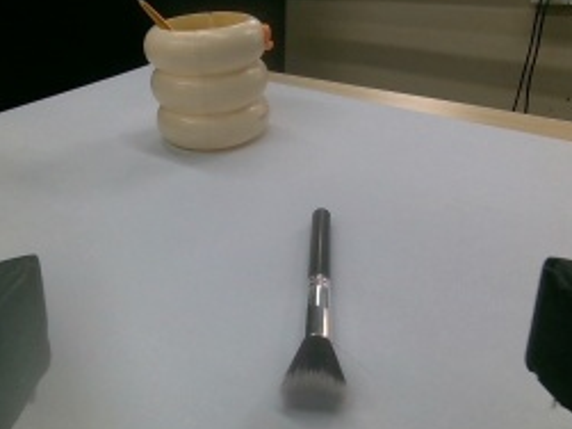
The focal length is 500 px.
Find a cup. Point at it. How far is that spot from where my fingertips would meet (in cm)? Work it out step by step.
Where the fingertips would meet: at (279, 267), depth ≈ 11.2 cm
Cup: at (210, 76), depth ≈ 39.2 cm
Ahead = object depth − fingertip depth = 39.2 − 11.2 = 28.0 cm
Right of the fingertips ≈ -3.3 cm
Down from the fingertips ≈ -13.4 cm
Total distance = √(ahead² + right² + down²) = √(28.0² + (-3.3)² + (-13.4)²) = 31.2 cm
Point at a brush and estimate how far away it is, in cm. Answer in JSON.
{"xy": [313, 386], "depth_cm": 19.5}
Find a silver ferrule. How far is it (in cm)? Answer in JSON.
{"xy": [317, 316], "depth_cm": 23.4}
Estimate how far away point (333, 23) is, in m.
1.590
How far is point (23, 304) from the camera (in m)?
0.079
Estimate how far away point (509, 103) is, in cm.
139.4
